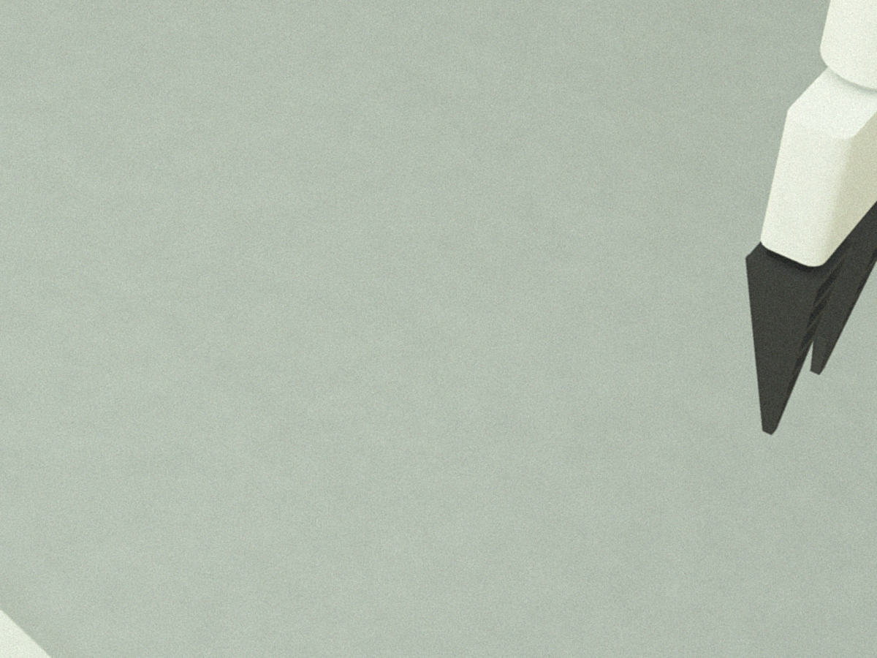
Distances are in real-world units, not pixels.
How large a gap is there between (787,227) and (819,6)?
9.316ft

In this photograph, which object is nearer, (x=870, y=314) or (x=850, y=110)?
(x=850, y=110)

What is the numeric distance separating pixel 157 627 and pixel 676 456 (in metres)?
0.700

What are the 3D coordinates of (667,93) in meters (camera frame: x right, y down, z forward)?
(0.343, -0.352, 3.285)

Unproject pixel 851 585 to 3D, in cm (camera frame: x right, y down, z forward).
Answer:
(48.0, 29.7, 254.7)

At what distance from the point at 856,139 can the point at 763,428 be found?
16.7 centimetres

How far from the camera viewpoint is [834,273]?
0.847 meters

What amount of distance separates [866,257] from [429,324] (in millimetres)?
1894

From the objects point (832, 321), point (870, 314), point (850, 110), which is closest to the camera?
point (850, 110)

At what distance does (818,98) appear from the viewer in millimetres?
795

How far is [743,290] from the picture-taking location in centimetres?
294.5

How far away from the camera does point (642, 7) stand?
346.5cm

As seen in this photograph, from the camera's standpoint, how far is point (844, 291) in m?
0.908

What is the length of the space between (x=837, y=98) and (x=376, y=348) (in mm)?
1945

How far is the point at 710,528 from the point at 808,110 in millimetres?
1827

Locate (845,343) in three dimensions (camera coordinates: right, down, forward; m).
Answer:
(0.536, 0.019, 2.895)

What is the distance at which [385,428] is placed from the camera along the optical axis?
2615 millimetres

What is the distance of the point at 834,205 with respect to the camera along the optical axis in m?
0.798

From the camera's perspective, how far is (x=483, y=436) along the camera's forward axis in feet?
8.643

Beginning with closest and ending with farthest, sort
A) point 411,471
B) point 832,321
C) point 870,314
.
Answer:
1. point 832,321
2. point 411,471
3. point 870,314

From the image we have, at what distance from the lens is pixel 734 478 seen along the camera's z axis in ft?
8.706
